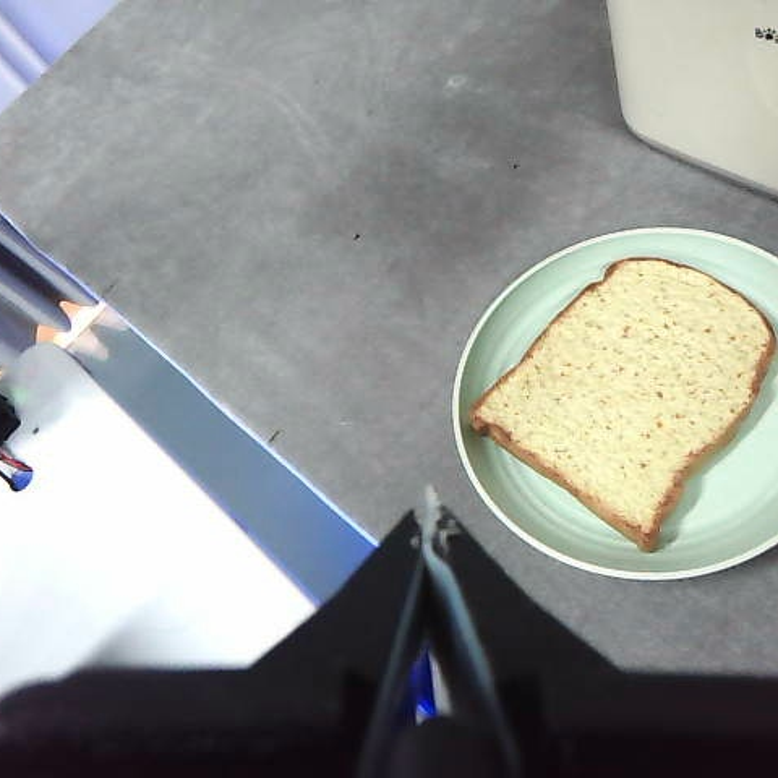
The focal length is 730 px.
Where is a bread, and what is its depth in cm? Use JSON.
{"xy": [641, 376], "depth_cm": 38.0}
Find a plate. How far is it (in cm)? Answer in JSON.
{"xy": [764, 485], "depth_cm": 35.4}
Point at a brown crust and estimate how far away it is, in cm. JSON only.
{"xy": [645, 538], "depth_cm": 34.6}
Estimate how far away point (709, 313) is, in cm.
38.7
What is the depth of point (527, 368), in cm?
40.1
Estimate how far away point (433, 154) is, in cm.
53.3
